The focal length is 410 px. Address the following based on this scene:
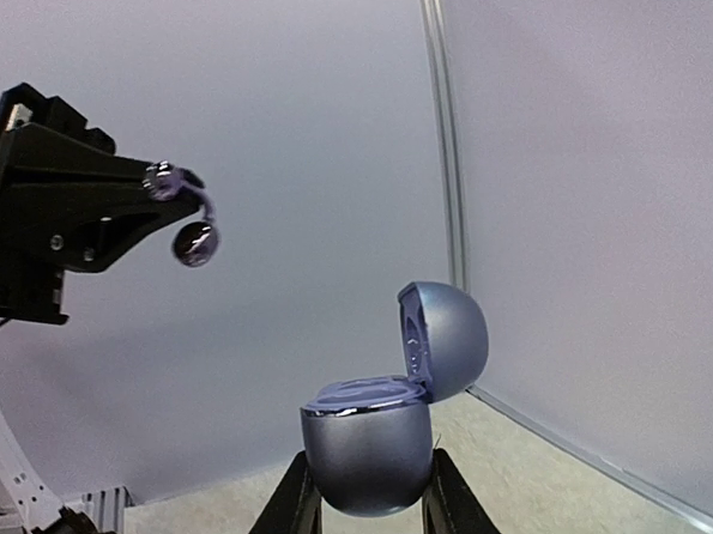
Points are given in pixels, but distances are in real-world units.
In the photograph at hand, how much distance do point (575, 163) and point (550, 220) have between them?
0.333ft

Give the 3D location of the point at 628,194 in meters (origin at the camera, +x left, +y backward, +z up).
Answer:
(-0.353, -0.444, 0.093)

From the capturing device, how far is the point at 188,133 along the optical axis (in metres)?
0.552

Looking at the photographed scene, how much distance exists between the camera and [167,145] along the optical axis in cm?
54.2

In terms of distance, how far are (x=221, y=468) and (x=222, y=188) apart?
0.501 meters

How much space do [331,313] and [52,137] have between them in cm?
61.1

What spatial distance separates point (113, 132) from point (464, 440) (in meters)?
0.757

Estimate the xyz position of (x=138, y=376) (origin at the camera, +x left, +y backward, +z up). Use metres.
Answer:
(0.352, -0.581, -0.178)

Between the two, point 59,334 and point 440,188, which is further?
point 440,188

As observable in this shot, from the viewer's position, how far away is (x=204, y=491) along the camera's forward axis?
59.5cm

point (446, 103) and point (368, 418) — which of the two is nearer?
point (368, 418)

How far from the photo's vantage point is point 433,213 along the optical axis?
76.8cm

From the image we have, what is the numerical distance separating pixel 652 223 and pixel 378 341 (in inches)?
20.36

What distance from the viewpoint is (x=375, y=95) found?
670 millimetres

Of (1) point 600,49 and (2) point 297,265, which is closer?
(1) point 600,49

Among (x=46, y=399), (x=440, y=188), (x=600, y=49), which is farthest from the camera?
(x=440, y=188)

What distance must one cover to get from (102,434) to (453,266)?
728mm

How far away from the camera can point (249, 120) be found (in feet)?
1.931

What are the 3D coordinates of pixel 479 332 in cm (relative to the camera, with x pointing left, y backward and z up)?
(-3.1, -10.1, -1.7)

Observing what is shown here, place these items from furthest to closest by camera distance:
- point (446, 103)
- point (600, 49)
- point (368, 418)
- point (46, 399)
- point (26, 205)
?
point (446, 103)
point (46, 399)
point (600, 49)
point (26, 205)
point (368, 418)

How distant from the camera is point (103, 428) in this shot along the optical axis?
0.565 m

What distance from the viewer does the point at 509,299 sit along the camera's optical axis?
0.697m

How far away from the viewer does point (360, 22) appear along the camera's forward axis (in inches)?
24.78
